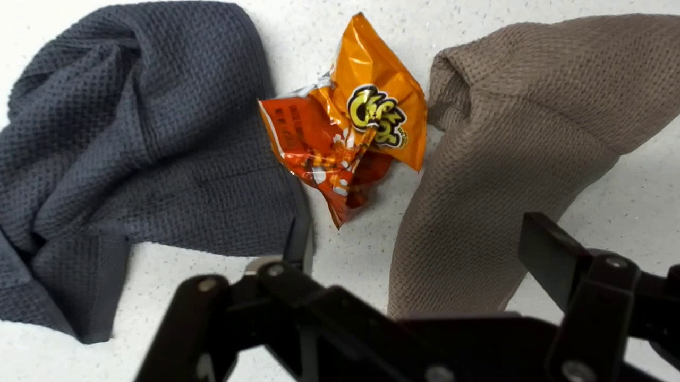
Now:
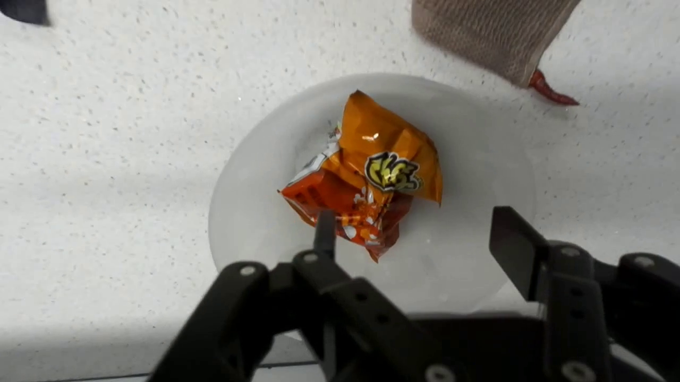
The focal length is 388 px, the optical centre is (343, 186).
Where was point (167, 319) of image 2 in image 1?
out of view
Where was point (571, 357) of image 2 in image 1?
on the gripper
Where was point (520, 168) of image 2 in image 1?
out of view
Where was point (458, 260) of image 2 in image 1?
out of view
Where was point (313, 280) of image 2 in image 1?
on the gripper
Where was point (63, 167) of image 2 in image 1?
out of view
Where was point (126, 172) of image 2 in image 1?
out of view
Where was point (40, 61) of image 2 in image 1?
[99, 361]
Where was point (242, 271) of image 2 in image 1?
on the gripper
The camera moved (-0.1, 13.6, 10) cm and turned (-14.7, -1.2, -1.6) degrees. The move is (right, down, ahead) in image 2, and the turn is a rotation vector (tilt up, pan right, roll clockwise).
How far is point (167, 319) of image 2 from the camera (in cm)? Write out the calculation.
In image 1: out of view, so can't triangulate
Estimated depth ≈ 38.2 cm
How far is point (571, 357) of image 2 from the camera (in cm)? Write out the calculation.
In image 1: it moves with the camera, so can't triangulate
Estimated depth ≈ 7.1 cm
